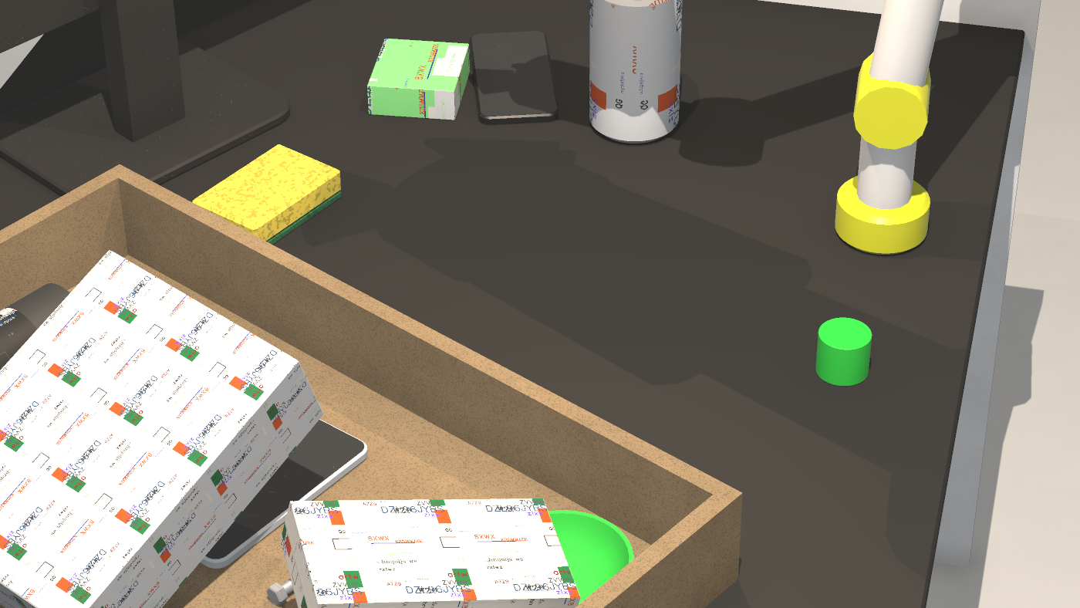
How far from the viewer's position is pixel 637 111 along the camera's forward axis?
206.3 centimetres

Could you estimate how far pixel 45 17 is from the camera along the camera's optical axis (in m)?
1.987

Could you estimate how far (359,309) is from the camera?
1.784 metres

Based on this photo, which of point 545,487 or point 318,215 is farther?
point 318,215

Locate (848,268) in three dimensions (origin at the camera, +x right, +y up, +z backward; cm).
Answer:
(23.9, 2.7, -194.3)

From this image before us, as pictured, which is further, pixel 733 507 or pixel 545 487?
pixel 545 487

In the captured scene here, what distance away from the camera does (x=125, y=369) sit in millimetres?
1629

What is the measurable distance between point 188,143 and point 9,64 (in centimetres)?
68.7

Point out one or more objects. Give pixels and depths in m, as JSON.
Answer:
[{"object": "box", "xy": [419, 79], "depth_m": 2.118}, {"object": "sponge", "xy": [274, 193], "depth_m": 1.986}]

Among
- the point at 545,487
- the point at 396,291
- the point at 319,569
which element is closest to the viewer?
the point at 319,569

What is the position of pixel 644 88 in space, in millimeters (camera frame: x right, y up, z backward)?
(86, 176, -2051)

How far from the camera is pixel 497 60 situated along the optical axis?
85.94 inches

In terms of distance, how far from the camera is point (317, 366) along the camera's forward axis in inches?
72.55

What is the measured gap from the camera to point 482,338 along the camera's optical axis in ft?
6.149

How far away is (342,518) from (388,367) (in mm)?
254

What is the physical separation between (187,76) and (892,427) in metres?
0.729

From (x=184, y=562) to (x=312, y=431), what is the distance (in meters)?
0.193

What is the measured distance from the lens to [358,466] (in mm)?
1751
